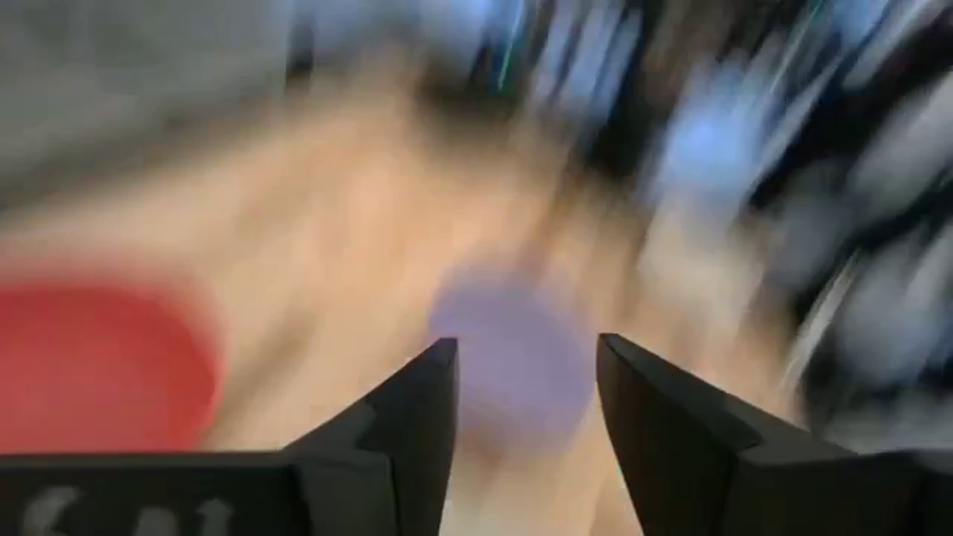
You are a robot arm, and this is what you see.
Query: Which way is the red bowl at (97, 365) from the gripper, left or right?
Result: left
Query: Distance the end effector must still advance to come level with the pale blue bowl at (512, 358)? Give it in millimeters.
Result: 216
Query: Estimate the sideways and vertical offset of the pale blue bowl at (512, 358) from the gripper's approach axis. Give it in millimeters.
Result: right: 13 and down: 125
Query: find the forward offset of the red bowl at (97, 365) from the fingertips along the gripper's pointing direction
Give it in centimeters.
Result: 15.1
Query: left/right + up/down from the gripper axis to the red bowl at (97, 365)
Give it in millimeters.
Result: left: 240 and down: 94
